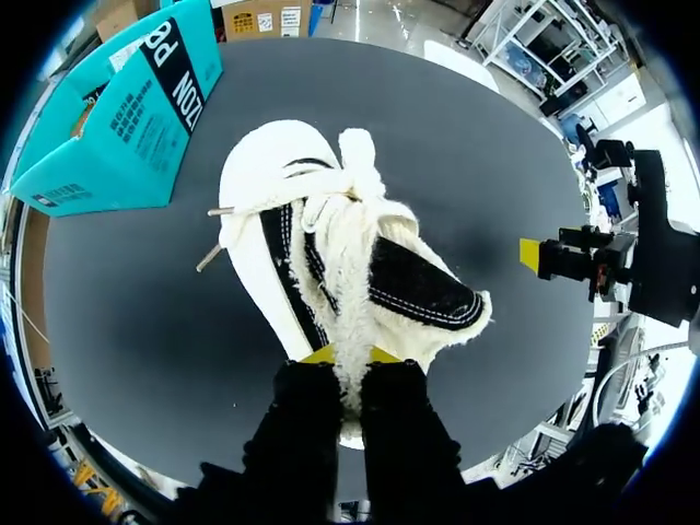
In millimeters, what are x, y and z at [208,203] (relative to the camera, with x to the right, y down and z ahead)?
(-143, -53, 195)

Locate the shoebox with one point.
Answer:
(120,120)

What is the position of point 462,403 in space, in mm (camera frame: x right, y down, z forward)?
(133, 177, 217)

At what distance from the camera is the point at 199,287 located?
183 millimetres

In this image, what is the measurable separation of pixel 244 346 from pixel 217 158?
0.20 metres

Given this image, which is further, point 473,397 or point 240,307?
point 473,397

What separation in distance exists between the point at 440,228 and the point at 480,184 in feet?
0.34

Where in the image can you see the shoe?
(339,256)

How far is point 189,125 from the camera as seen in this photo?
7.35 inches

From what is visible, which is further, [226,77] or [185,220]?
[226,77]

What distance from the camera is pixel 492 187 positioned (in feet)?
0.89

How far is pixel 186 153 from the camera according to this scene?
195mm

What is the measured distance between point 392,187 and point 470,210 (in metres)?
0.11

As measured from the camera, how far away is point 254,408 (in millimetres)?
175

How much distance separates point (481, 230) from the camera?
253 millimetres

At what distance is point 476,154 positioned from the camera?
0.27m

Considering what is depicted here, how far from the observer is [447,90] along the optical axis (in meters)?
0.29

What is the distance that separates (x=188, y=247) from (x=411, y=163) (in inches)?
10.07
